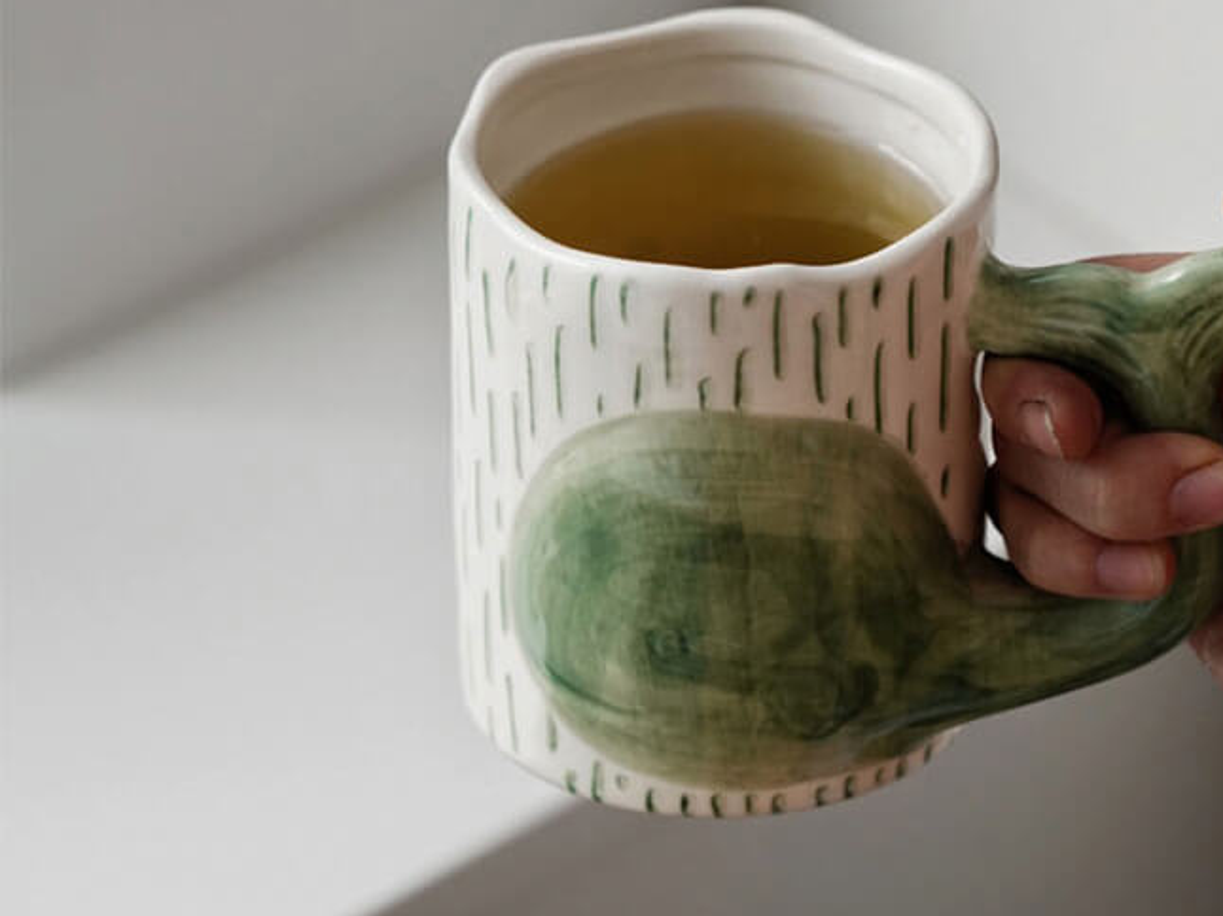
Longest side of the white ceramic mug body — how long? Estimated 0.122 metres.
Longest side of the mug rim — how long? Estimated 0.084 metres.
Edge to edge, how wide is the white ceramic mug body? Around 0.087 metres across.
Depth estimate for the white ceramic mug body, please. 0.566 metres.
I'm curious how wide the ceramic mug near x=775, y=447 is. 0.122 metres or so.
What's the camera depth reading for the ceramic mug near x=775, y=447? The camera is 0.575 metres from the ceramic mug near x=775, y=447.
In this picture, how far from the camera is the mug rim? It's about 0.622 metres away.
